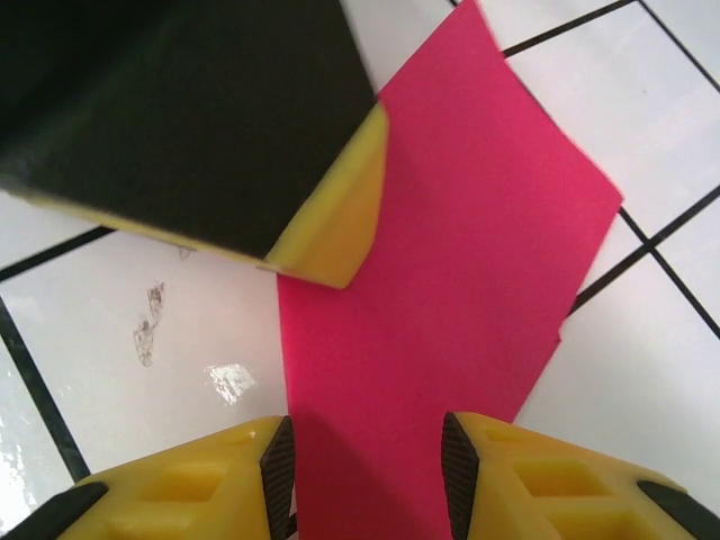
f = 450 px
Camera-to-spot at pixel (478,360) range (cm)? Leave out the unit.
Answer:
14.2
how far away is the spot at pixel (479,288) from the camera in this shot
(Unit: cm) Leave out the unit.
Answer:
15.0
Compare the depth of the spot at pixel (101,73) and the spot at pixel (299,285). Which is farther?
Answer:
spot at pixel (299,285)
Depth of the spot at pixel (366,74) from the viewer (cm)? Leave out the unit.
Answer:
7.5
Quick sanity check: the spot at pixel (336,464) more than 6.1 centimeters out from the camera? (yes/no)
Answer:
yes
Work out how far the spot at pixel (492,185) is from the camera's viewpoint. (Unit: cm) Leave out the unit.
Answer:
16.4
